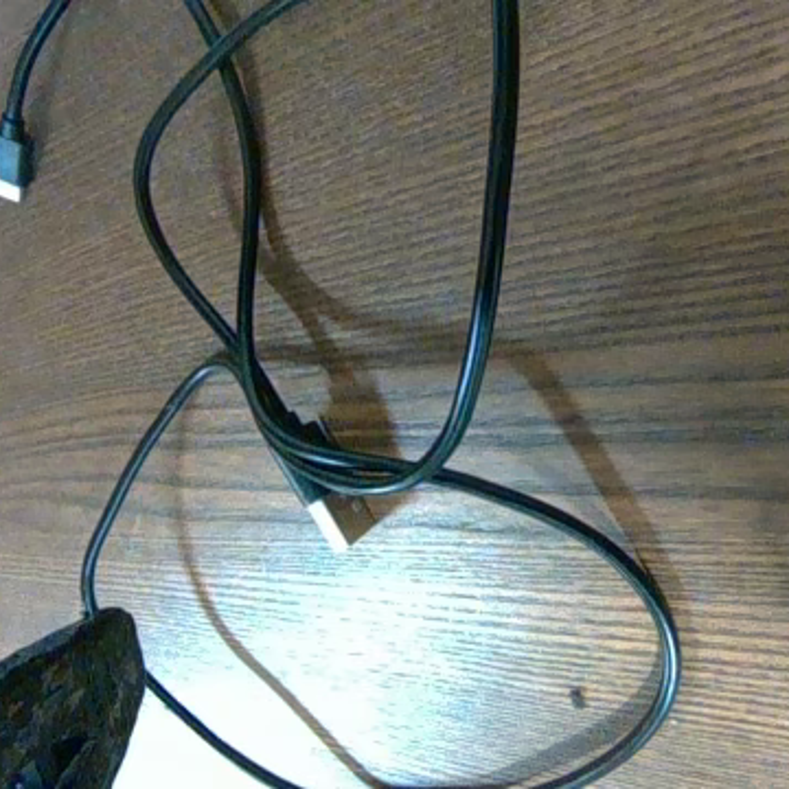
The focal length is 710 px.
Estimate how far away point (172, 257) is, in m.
0.174
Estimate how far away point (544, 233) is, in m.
0.129
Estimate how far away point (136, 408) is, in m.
0.207
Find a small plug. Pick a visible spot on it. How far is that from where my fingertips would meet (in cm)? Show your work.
Where the fingertips would meet: at (485, 653), depth ≈ 9.5 cm
Small plug: at (7, 141), depth ≈ 19.7 cm
Forward = object depth − fingertip depth = 19.7 − 9.5 = 10.2 cm
Right of the fingertips ≈ -13.4 cm
Down from the fingertips ≈ -10.5 cm
Total distance = √(forward² + right² + down²) = √(10.2² + (-13.4)² + (-10.5)²) = 19.8 cm
